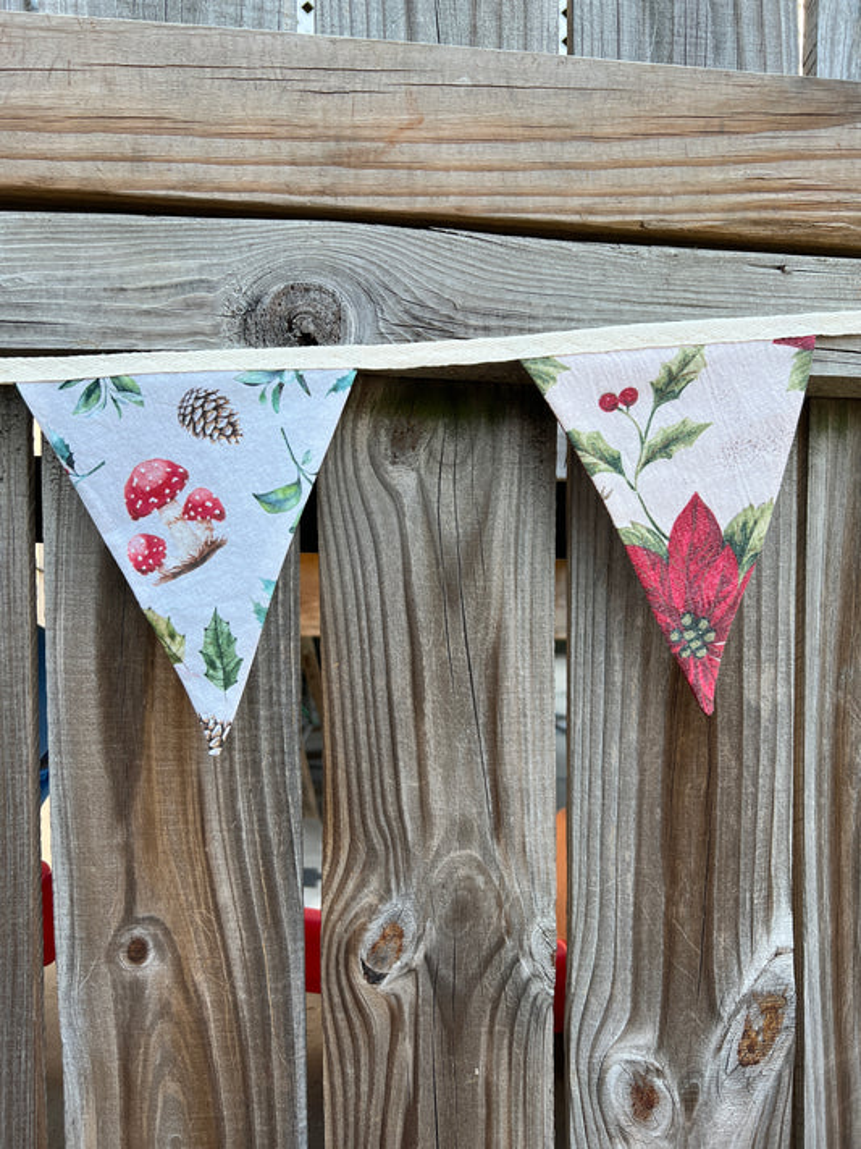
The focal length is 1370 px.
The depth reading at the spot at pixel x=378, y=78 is 82.5cm.
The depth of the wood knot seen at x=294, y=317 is 82.2cm.
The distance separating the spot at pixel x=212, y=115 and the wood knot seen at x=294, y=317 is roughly 12.8cm.
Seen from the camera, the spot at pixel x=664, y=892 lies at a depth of 91.0cm.
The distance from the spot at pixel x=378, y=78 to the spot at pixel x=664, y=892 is 55.1cm.
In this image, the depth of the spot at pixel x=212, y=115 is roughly 81.2cm.
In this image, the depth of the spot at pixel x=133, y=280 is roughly 81.0cm.
